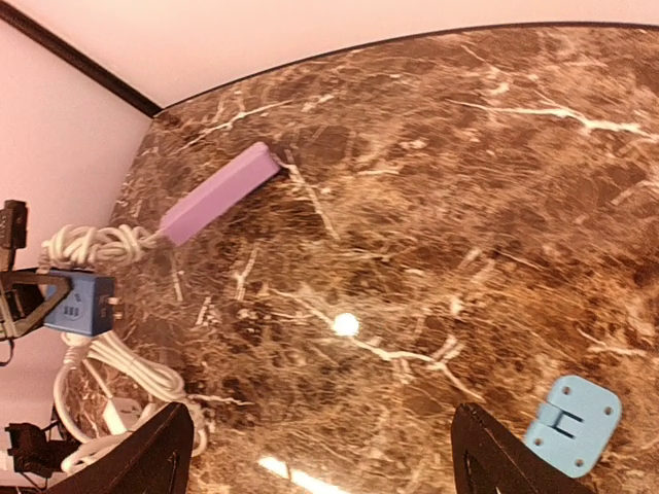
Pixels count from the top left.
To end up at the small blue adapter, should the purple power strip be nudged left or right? left
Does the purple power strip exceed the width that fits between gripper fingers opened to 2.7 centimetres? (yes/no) Yes
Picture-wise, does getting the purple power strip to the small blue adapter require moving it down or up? down
